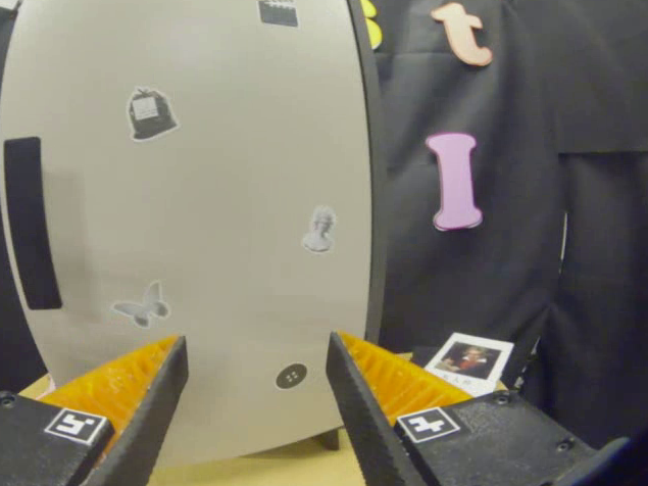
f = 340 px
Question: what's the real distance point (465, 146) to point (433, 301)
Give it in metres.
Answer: 0.504m

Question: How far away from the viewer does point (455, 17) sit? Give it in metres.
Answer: 0.748m

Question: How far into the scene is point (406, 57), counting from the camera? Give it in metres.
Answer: 0.788m

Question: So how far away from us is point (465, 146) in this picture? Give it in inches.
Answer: 32.9in

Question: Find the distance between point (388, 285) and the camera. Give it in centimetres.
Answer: 91.9cm

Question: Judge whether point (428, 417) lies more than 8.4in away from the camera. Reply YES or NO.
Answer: NO

